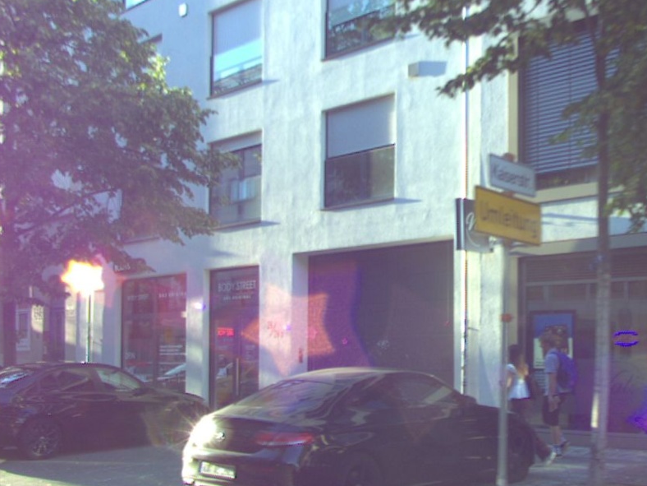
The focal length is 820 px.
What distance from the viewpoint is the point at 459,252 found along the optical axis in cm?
1420

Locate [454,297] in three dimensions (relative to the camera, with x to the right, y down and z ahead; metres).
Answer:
(2.31, 0.92, 14.19)

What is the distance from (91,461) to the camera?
12304 mm

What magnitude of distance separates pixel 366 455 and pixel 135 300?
15.0 meters

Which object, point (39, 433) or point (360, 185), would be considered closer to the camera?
point (39, 433)

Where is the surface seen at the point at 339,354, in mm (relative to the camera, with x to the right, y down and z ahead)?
(345, 2198, 16581)

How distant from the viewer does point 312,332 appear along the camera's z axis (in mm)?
17172

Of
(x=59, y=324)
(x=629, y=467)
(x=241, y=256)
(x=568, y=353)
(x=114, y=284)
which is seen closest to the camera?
(x=629, y=467)

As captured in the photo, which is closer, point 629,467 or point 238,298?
point 629,467

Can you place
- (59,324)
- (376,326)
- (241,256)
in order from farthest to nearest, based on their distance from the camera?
(59,324)
(241,256)
(376,326)

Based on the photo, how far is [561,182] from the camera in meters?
13.3

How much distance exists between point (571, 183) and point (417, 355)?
4.26 metres

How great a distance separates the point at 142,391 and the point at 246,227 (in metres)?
5.61

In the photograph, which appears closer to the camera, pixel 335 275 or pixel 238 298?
pixel 335 275

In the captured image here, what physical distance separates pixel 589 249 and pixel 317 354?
6.68 meters

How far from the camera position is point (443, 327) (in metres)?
14.9

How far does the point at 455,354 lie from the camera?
14.0m

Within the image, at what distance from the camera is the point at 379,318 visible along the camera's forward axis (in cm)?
1602

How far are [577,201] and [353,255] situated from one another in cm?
535

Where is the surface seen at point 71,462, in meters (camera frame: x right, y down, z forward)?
(-3.76, 3.19, 12.20)

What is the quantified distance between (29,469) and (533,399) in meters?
7.04

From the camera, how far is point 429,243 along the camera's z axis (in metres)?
15.2

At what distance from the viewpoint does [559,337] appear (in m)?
11.3
